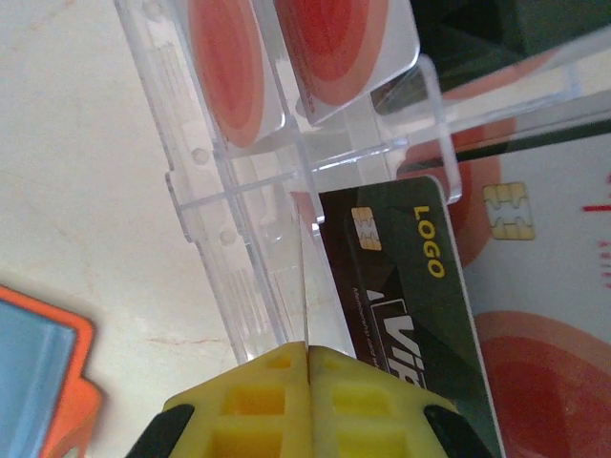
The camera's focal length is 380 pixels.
(1) Of the spot at pixel (393, 413) and the spot at pixel (222, 306), is the latter farther from the camera? Reply YES or NO.
Solution: YES
(2) The spot at pixel (335, 414) and the spot at pixel (225, 270): which of them is farther from the lens? Use a full sentence.
Solution: Out of the spot at pixel (335, 414) and the spot at pixel (225, 270), the one further from the camera is the spot at pixel (225, 270).
(3) Is the spot at pixel (148, 81) nearer than 30 cm to the camera or not? Reply YES or NO.
Solution: YES
(4) What's the distance from my viewpoint to the spot at pixel (186, 214)? Use a full sentence.
Solution: The photo places the spot at pixel (186, 214) at a depth of 16.5 cm.
